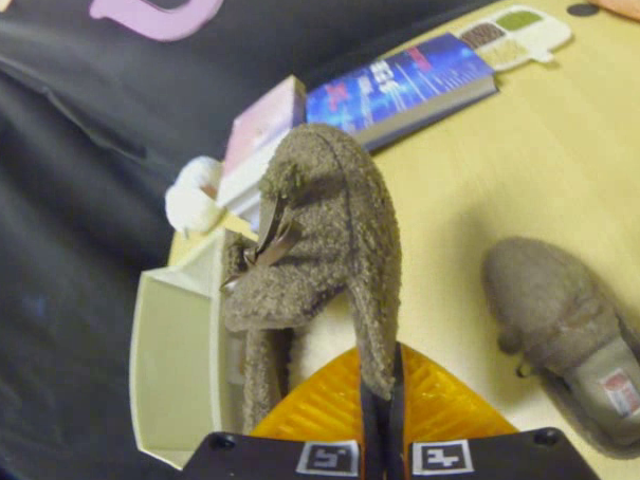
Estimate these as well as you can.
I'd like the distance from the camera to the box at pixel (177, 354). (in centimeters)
40.5

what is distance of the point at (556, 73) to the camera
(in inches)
12.5

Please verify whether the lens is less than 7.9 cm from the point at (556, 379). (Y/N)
N

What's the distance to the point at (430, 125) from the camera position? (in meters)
0.425

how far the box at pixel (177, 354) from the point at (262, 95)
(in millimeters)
696

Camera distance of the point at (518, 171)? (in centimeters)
32.0

